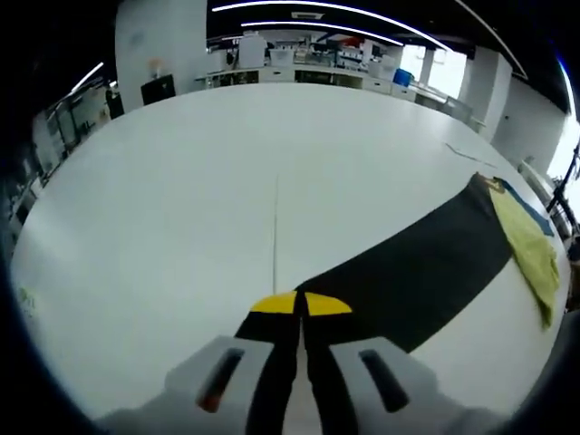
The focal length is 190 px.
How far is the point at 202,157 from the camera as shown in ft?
0.85

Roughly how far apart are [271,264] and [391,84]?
2.56 metres

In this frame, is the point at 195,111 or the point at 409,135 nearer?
the point at 409,135

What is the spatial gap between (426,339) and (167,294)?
213 mm

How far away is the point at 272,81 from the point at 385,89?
136.0cm

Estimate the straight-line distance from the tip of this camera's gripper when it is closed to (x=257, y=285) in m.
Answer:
0.03

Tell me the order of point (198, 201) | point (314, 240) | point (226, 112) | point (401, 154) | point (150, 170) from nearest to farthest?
point (314, 240) → point (198, 201) → point (150, 170) → point (401, 154) → point (226, 112)

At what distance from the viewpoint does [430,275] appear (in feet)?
0.46

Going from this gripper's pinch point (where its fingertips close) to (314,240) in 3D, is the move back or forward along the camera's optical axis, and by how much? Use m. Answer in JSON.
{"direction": "forward", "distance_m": 0.042}

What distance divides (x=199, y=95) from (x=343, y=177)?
2.563 ft

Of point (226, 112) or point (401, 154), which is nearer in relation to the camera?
point (401, 154)

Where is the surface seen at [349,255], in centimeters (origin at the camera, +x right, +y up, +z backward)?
(4.4, -3.7, -15.7)

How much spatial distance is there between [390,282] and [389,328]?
0.131 feet

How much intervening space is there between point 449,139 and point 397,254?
54.4 centimetres

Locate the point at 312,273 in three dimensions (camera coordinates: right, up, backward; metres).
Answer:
(0.011, -0.048, -0.145)

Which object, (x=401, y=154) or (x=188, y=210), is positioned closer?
(x=188, y=210)

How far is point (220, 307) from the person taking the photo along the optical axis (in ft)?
0.39

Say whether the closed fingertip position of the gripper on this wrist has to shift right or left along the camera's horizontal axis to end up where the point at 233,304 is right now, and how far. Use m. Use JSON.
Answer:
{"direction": "left", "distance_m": 0.045}

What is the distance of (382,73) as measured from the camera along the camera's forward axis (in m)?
1.78

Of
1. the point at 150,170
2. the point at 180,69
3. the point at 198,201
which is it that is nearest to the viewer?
the point at 198,201

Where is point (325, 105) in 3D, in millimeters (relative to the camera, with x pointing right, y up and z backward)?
(76, 297, -470)

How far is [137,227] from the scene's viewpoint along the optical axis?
0.531ft

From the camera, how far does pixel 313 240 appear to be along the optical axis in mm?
166

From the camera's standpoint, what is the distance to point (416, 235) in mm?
173

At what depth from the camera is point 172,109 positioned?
0.52 meters

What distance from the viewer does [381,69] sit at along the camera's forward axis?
1.73m

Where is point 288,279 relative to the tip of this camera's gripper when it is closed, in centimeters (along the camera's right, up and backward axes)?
(-0.5, -0.1, -1.6)
